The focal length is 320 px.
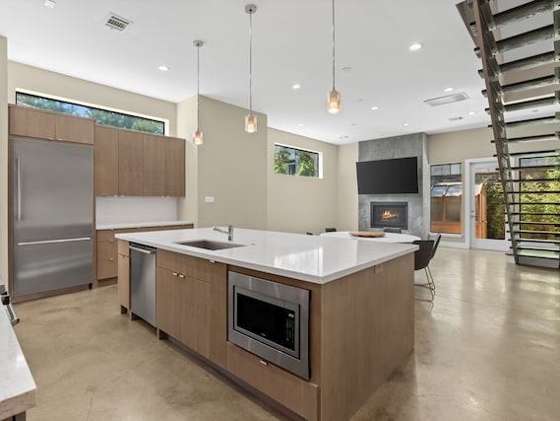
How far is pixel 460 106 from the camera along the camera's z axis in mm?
6323

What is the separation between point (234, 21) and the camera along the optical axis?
3.36 metres

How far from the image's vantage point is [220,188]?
5874mm

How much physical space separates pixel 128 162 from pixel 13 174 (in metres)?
1.50

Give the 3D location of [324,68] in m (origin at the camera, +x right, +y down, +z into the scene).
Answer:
(0.62, -1.99, 4.49)

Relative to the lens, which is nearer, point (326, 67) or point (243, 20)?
point (243, 20)

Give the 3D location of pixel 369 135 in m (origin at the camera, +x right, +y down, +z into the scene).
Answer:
(2.48, -2.07, 8.92)

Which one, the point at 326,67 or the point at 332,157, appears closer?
the point at 326,67

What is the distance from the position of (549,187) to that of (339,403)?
7804mm

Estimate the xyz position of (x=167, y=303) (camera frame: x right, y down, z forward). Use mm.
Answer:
(-941, 776, 2633)

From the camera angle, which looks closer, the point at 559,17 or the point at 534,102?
the point at 559,17

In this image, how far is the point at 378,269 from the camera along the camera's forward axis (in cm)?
207

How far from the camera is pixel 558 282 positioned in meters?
4.94

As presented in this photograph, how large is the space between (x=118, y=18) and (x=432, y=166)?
323 inches

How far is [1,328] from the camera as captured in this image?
2.79 feet

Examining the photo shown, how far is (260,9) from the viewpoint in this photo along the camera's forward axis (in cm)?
315

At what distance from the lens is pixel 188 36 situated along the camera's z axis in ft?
12.0

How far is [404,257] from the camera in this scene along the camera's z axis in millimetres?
2450

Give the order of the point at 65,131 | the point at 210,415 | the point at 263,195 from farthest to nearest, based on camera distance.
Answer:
the point at 263,195 → the point at 65,131 → the point at 210,415

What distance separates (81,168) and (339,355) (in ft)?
13.6

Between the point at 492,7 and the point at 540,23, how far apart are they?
1.12 m

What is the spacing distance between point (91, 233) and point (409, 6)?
184 inches

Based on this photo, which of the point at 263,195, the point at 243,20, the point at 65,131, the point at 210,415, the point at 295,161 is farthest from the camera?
the point at 295,161
